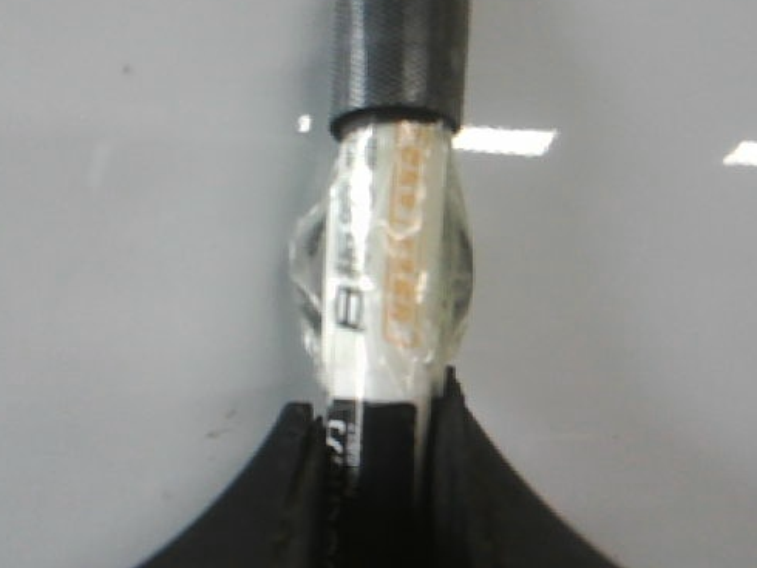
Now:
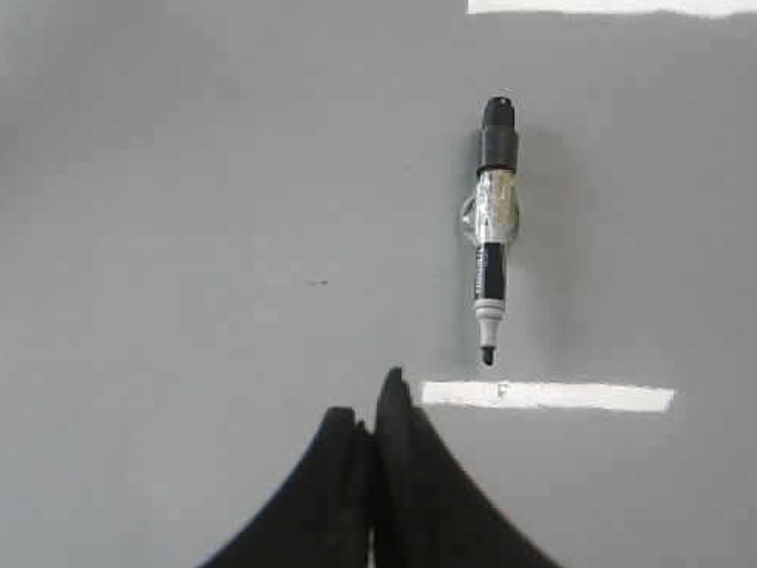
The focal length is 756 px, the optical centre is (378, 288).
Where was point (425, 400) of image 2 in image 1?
out of view
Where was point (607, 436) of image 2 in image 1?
out of view
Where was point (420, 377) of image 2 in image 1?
out of view
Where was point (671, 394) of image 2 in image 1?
out of view
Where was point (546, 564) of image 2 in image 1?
on the gripper
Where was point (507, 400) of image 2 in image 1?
out of view
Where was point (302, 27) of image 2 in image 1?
out of view
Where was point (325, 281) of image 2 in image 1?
out of view
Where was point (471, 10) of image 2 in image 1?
out of view
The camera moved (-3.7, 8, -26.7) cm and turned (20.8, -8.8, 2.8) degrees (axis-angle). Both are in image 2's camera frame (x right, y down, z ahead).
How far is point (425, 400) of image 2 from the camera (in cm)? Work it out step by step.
In image 1: out of view, so can't triangulate
Depth by eye ≈ 37.1 cm
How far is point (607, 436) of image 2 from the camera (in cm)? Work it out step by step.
In image 1: out of view, so can't triangulate
Depth by eye ≈ 36.8 cm
